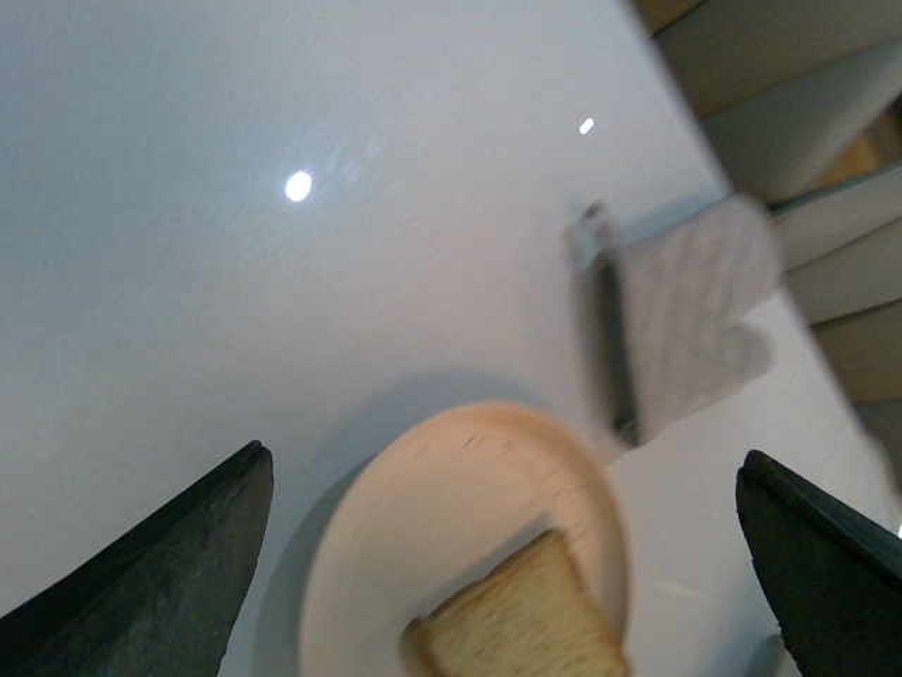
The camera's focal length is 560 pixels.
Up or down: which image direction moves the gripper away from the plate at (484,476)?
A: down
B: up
B: up
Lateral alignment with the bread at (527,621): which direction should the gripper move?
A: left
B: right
B: right
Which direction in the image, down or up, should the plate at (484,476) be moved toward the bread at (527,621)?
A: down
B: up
A: down
